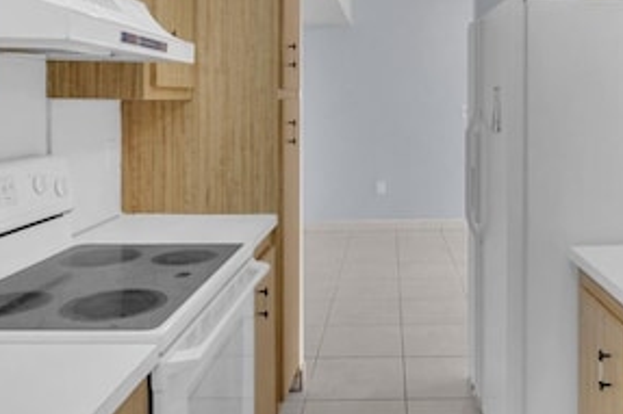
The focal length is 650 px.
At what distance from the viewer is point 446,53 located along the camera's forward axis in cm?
640

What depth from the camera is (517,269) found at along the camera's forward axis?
2.14 m

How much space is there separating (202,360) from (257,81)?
1.38 meters

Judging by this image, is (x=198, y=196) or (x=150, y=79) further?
(x=198, y=196)

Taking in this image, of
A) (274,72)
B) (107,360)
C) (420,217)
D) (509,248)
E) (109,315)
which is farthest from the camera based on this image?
(420,217)

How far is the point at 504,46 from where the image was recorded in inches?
84.4

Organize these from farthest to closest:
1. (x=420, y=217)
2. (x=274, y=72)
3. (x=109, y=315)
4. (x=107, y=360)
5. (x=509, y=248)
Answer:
(x=420, y=217), (x=274, y=72), (x=509, y=248), (x=109, y=315), (x=107, y=360)

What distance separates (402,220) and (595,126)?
184 inches

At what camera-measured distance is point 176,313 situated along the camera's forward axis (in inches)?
61.0

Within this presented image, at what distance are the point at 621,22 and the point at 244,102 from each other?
148 centimetres

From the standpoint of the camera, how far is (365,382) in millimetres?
3280

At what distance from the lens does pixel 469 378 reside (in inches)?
124

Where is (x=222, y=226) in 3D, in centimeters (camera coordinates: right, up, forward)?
(-32, -6, 250)

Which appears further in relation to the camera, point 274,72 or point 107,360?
point 274,72

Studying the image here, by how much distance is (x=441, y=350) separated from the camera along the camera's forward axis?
11.9 ft

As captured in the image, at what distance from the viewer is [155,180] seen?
109 inches

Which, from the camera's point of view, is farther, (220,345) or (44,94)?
(44,94)

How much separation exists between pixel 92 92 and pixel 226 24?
0.69m

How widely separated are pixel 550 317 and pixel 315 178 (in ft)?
15.3

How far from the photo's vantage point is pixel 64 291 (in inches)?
70.5

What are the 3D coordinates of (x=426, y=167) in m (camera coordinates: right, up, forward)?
(1.20, 0.41, 6.59)

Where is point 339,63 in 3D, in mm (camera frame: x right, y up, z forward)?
(305, 1488, 6551)

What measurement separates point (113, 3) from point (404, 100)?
498 centimetres
